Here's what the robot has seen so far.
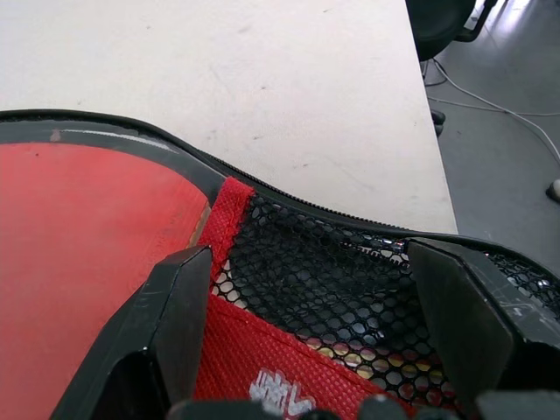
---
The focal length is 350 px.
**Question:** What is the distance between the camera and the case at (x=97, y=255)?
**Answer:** 109 mm

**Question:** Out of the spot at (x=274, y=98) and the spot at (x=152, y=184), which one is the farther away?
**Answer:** the spot at (x=274, y=98)

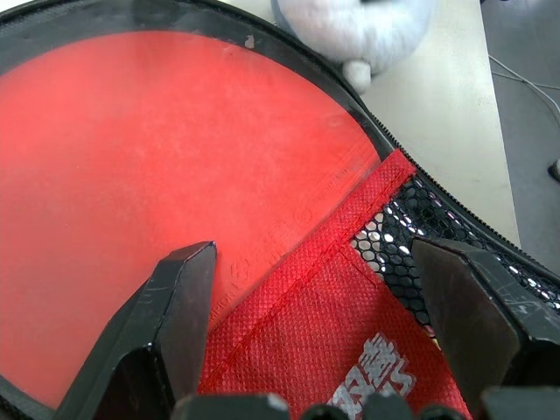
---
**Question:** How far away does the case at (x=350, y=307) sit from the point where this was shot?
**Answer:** 108 mm

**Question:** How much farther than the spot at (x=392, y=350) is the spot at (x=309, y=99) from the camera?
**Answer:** 40 mm

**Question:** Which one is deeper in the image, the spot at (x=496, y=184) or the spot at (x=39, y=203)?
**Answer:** the spot at (x=496, y=184)

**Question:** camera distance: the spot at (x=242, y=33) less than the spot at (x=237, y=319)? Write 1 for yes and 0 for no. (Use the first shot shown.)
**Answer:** 0

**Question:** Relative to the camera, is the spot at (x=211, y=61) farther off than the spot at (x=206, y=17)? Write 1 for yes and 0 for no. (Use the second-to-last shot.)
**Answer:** 0

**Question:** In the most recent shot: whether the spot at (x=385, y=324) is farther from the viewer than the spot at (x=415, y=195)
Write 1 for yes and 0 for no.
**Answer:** 0

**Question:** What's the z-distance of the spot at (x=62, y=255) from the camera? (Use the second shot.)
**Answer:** 98 mm

